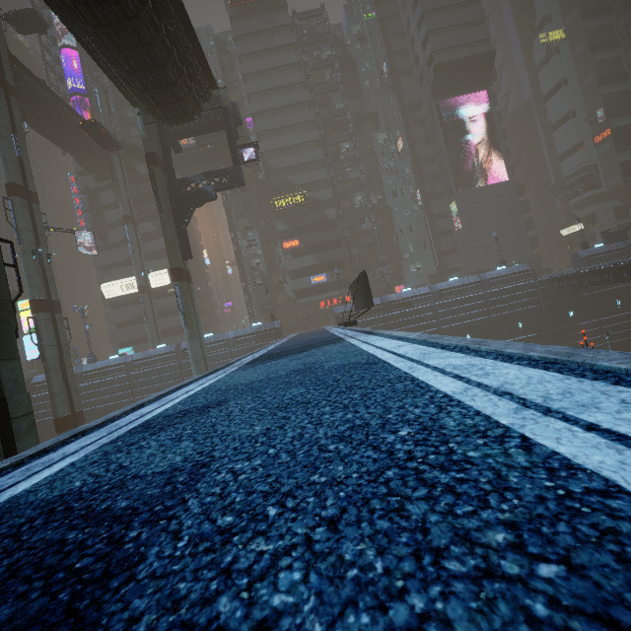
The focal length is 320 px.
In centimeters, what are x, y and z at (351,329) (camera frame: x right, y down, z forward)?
(164, 65, 1437)

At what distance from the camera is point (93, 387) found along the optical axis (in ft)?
118

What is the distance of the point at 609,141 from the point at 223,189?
67.5m

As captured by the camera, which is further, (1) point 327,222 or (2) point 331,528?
(1) point 327,222

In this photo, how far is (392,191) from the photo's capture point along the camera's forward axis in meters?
49.5

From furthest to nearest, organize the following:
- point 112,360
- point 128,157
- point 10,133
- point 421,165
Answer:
point 421,165
point 128,157
point 112,360
point 10,133

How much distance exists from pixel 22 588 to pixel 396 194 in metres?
54.2

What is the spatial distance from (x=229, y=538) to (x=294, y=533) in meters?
0.23

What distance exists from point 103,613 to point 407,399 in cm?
170

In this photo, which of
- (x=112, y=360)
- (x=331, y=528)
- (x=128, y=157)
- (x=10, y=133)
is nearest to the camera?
(x=331, y=528)

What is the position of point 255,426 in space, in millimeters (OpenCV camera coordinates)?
(-425, 790, 2246)

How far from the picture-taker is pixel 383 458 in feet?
4.35

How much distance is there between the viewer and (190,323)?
2370 centimetres

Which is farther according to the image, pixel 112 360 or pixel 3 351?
pixel 112 360

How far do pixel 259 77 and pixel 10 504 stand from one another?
58687mm

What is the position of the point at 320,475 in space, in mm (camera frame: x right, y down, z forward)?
(22, 663, 1305)

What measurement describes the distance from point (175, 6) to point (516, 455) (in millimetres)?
23276

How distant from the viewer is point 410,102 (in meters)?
51.2

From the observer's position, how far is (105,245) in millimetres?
48281

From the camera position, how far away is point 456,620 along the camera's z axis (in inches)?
23.9

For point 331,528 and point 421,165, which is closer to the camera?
point 331,528

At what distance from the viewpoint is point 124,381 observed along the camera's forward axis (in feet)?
118

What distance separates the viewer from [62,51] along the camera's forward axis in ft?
161
